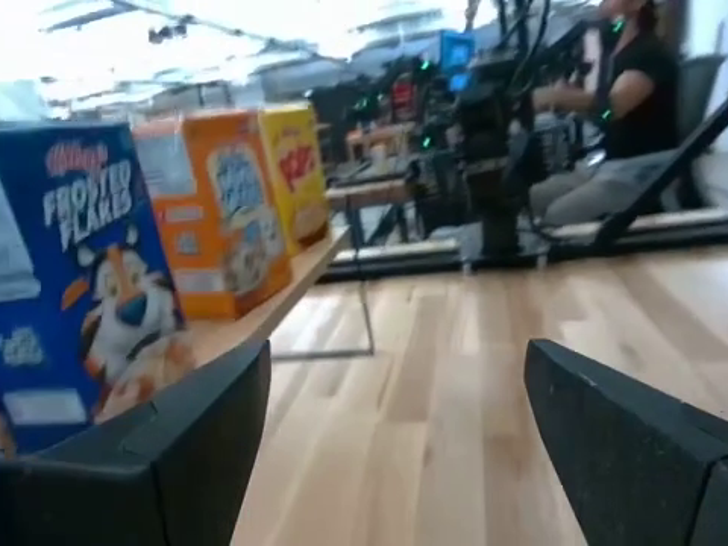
Tell me the sideways distance I'd have to cover to line up with the blue cereal box @ (28, 194).
A) right by 119 mm
B) left by 119 mm
Answer: B
Along the gripper's axis, how far is the blue cereal box @ (28, 194) ahead of the jaws?
A) 63 mm
B) 35 mm
Answer: A
For pointing straight at the blue cereal box @ (28, 194), is the needed shift up or down in the camera frame?
A) down
B) up
Answer: B
